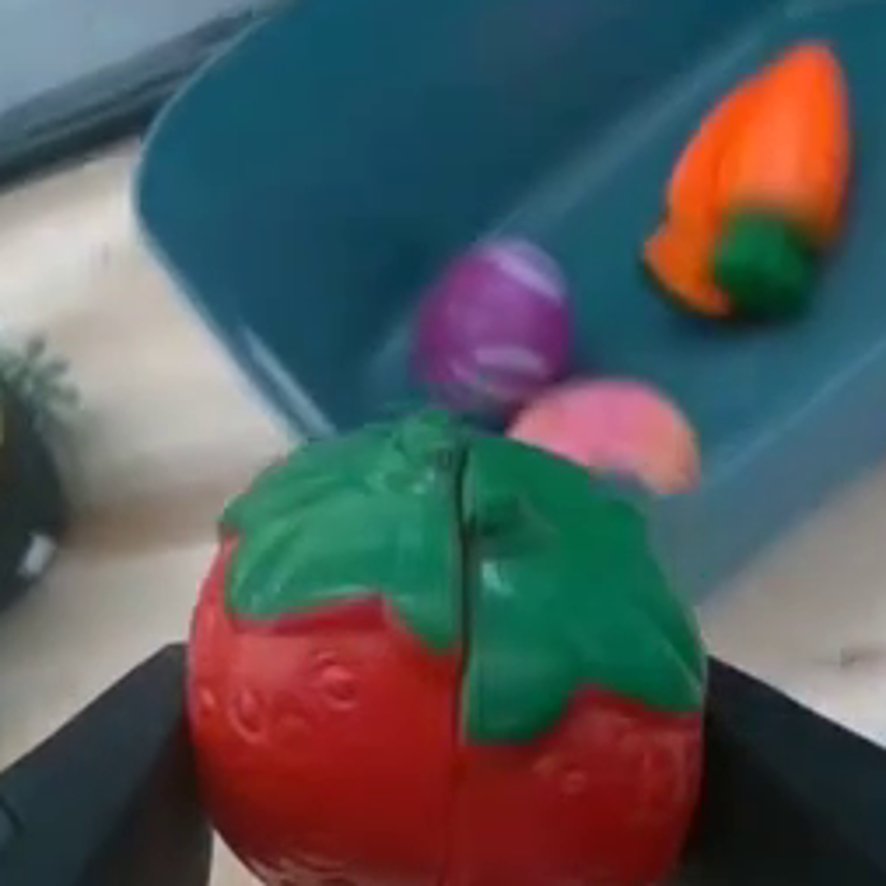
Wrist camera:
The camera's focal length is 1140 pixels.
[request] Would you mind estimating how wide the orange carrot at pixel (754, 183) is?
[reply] 50mm
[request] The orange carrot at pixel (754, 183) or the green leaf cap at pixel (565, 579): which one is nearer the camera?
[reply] The green leaf cap
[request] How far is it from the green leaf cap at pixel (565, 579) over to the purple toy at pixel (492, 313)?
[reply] 257mm
